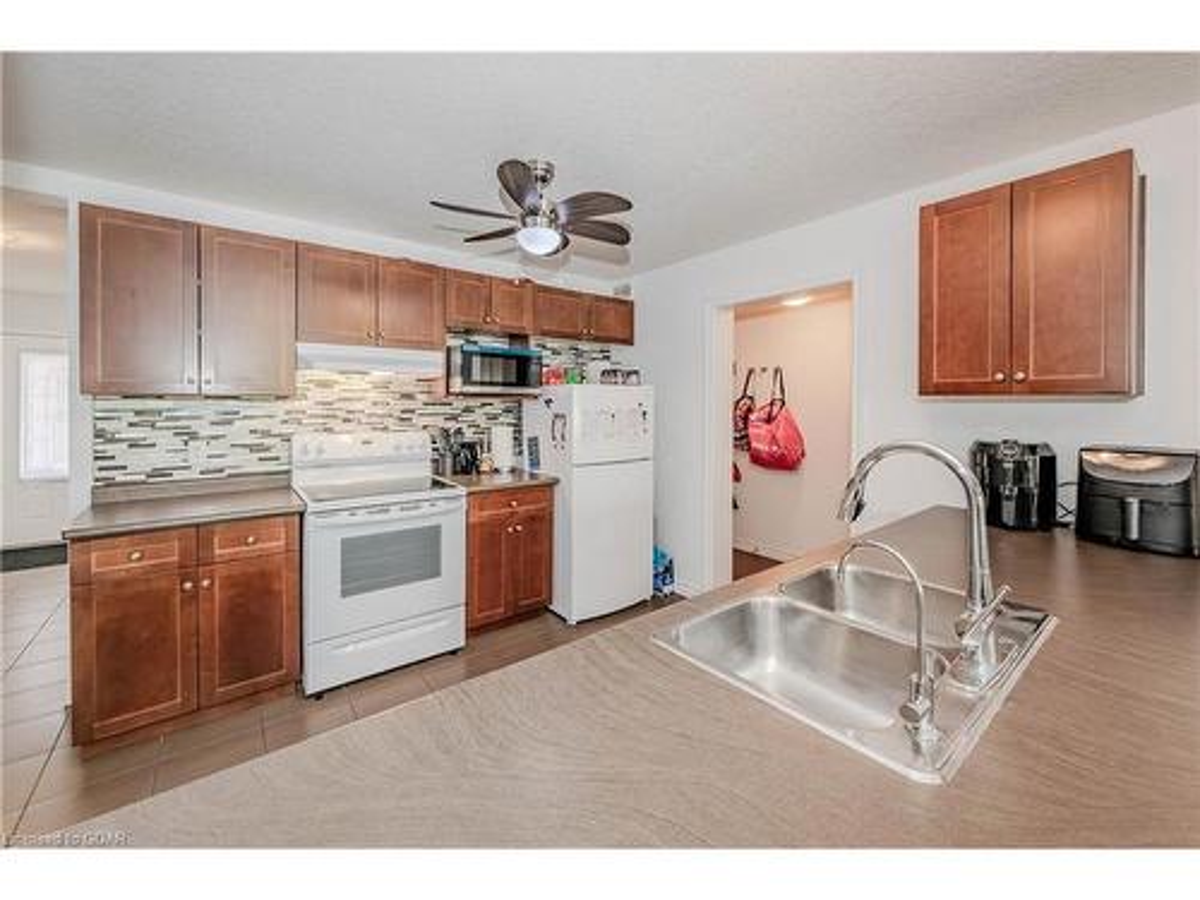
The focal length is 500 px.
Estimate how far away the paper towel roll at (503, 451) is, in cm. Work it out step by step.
Endpoints: (500, 424), (505, 472)
Physical span ~ 33.4 cm
Apparent span = sqrt((505 - 500)**2 + (472 - 424)**2) = 48 px
Depth = focal length * physical span / apparent span = 500 * 33.4 / 48 = 347.9 cm
